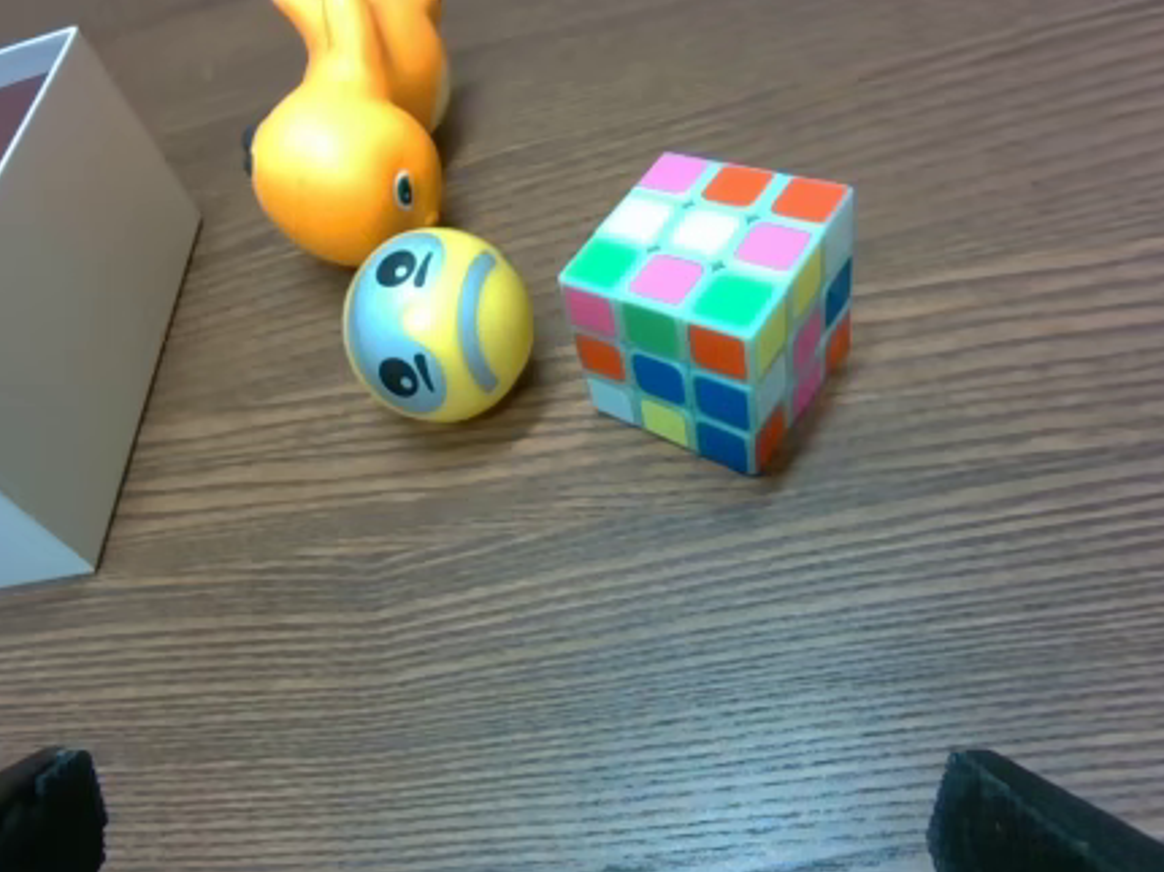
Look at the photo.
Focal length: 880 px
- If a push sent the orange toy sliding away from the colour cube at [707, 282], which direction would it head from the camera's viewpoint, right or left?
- Left
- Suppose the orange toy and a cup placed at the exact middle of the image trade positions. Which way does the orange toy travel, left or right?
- Right
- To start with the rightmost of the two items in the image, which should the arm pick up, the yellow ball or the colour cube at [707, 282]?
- The colour cube
